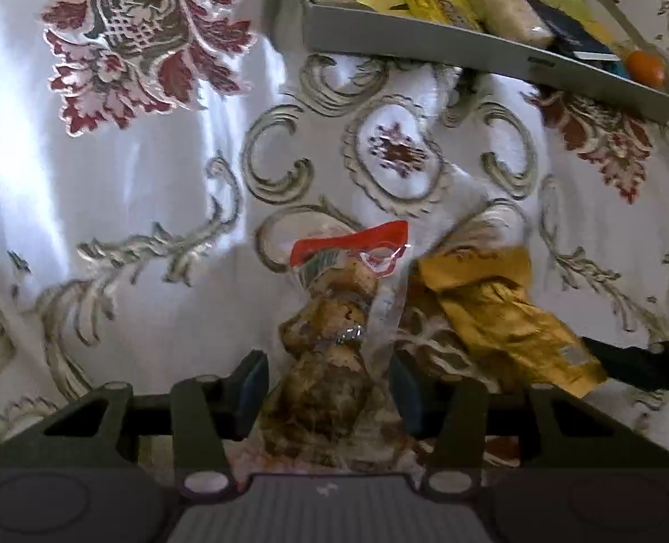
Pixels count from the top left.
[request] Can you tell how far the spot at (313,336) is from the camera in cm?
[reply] I'd estimate 14.5 cm.
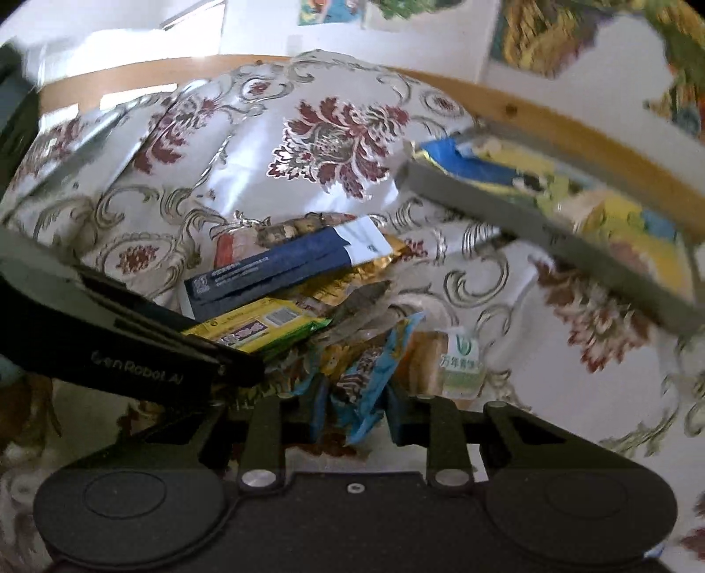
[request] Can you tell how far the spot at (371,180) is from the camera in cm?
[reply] I'd estimate 35.8 cm.
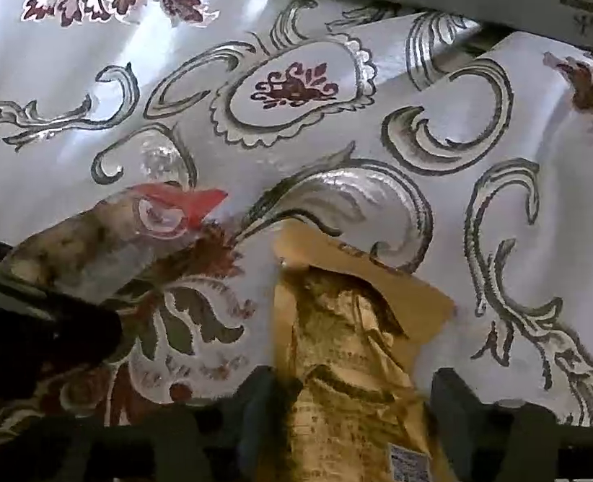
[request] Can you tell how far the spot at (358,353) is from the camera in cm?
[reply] I'd estimate 13.6 cm.
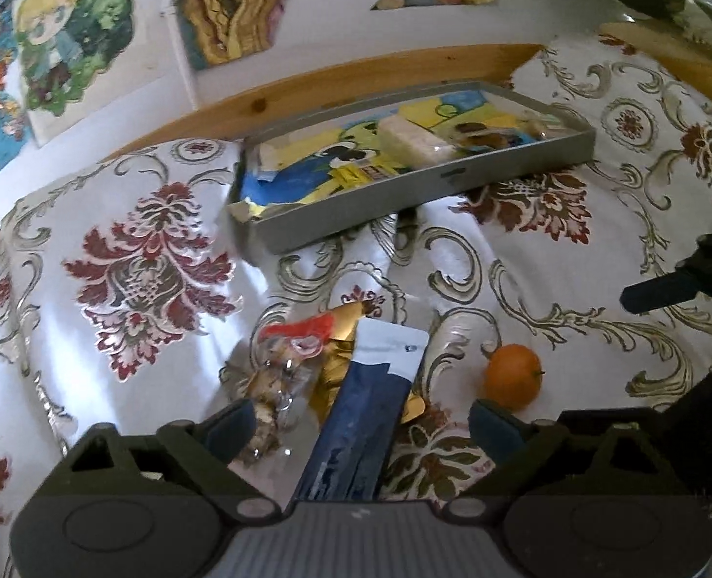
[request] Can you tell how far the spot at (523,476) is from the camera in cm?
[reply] I'd estimate 6.4 cm.
